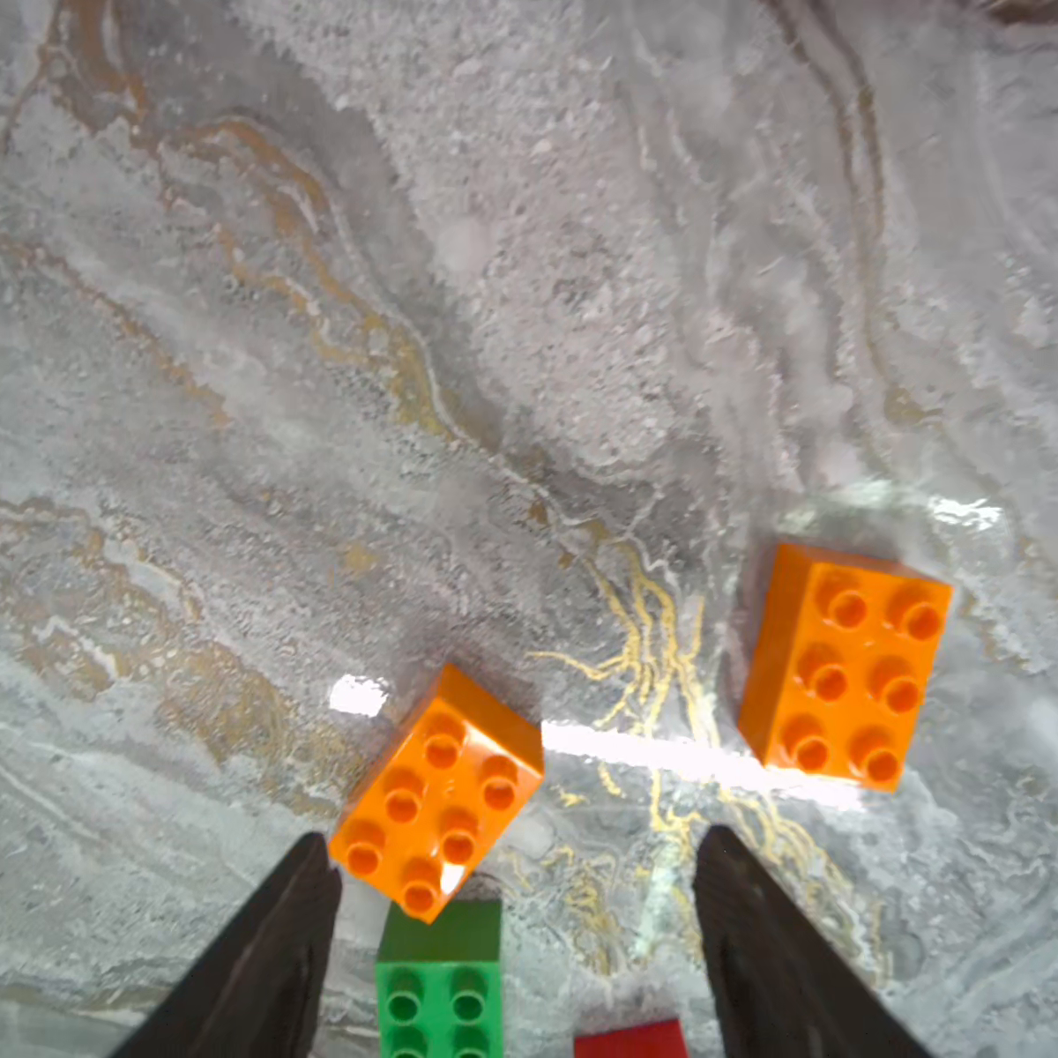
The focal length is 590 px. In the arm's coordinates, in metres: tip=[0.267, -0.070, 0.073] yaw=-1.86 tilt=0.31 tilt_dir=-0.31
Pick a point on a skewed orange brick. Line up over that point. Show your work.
Skewed orange brick: at (436, 793)
Spot straight below the gripper: (517, 686)
Offset right in the picture ≈ -0.019 m
Offset up in the picture ≈ -0.017 m
Picture right, in the arm's axes = (cos(yaw), sin(yaw)) = (cos(-1.86), sin(-1.86)) = (-0.285, -0.958)
Picture up, in the arm's axes = (-sin(yaw), cos(yaw)) = (0.958, -0.285)
Move = offset right * picture right + offset up * picture up = -0.019 * (-0.285, -0.958) + (-0.017) * (0.958, -0.285) = (-0.011, 0.023) m
Target = tip + move = (0.267, -0.070) + (-0.011, 0.023) = (0.256, -0.047) m
Distance to move = sqrt((-0.011)^2 + 0.023^2) = 0.025 m
Already lined up (within 0.02 m)? 0.025 >= 0.02, so no
